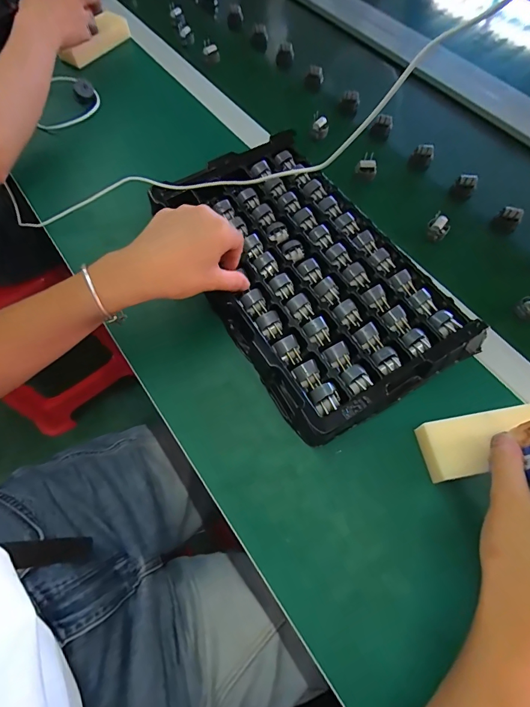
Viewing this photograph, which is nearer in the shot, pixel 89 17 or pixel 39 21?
pixel 39 21

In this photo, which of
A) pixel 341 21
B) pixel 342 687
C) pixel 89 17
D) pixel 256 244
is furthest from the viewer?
pixel 341 21

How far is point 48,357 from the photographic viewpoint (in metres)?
0.360

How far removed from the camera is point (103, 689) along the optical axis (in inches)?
13.46

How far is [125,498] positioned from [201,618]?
16.2 centimetres

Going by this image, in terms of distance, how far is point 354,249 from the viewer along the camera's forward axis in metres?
0.421

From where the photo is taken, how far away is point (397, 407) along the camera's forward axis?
1.197 feet

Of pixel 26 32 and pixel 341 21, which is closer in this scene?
pixel 26 32

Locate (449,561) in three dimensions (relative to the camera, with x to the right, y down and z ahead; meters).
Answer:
(0.151, 0.170, 0.304)

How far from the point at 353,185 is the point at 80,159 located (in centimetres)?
40.8

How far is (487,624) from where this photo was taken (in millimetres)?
238

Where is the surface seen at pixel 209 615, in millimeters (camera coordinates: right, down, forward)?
(-61, 286, 407)

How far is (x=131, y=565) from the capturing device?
0.426 meters

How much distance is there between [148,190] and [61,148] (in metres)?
0.219

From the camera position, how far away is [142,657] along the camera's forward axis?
368 millimetres

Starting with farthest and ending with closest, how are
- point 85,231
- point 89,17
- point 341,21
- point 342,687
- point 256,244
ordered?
point 341,21
point 89,17
point 85,231
point 256,244
point 342,687

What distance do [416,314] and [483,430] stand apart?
125 mm

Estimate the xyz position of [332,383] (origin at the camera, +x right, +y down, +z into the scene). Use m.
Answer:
(0.063, 0.028, 0.352)

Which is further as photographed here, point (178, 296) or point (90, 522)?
point (90, 522)

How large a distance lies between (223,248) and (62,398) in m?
0.847

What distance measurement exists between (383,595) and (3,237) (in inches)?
28.34

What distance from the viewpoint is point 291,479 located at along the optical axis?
33.6cm

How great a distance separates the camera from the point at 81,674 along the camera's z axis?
330mm
